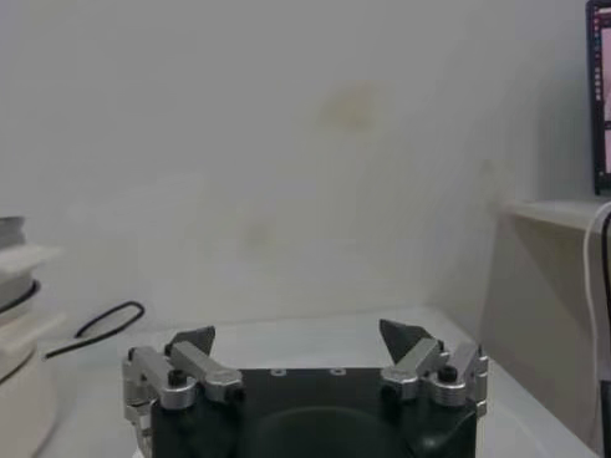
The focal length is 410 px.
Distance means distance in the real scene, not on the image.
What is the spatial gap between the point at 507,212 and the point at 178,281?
0.540m

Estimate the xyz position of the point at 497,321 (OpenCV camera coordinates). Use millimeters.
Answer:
(319, 155, 699)

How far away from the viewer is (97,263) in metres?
0.635

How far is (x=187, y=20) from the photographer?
59.8 cm

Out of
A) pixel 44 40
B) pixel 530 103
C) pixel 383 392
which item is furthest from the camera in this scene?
pixel 530 103

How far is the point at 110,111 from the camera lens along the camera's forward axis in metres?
0.606

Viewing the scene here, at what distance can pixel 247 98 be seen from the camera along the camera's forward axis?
0.619 metres

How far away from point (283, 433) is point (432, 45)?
64.1cm

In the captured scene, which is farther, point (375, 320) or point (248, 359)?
point (375, 320)

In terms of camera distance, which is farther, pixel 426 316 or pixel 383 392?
pixel 426 316

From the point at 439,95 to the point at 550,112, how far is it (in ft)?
0.587

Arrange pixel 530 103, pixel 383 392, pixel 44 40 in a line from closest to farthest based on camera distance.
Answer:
pixel 383 392, pixel 44 40, pixel 530 103

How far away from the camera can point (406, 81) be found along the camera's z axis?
63.6 centimetres

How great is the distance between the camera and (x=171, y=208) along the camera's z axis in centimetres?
63.2

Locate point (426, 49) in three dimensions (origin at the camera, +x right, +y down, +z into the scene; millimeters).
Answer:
(181, -271, 633)

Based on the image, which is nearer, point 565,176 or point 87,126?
point 87,126

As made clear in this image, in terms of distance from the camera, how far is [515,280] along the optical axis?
69.4 cm

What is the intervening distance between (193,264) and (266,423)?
0.542m

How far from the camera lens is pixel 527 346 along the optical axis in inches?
27.93

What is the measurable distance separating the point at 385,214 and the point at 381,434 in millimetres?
551

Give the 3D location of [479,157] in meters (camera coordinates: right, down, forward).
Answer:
(0.272, -0.112, 0.662)

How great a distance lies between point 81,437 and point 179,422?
1.143 ft

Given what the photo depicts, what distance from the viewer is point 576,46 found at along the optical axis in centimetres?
65.4
